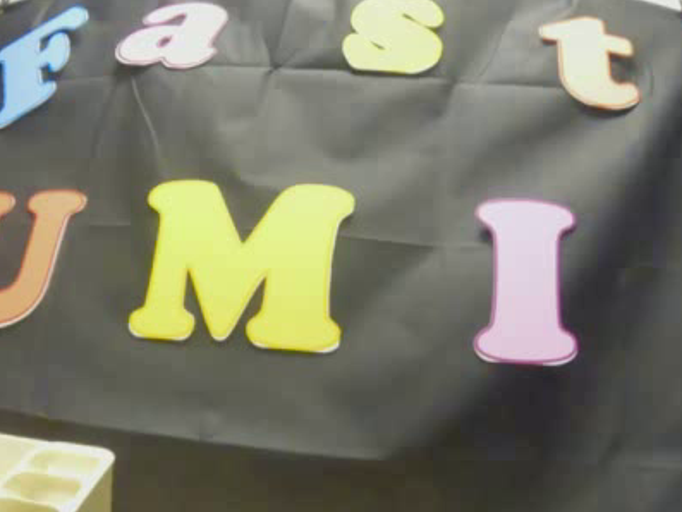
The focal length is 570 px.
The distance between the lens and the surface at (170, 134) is 98.6 cm.
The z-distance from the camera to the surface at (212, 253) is 90.8 cm.
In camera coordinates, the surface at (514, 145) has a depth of 92.9 cm.
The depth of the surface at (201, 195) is 94.2 cm.
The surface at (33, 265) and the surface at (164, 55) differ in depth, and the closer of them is the surface at (33, 265).
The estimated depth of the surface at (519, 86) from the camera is 96.0 cm.
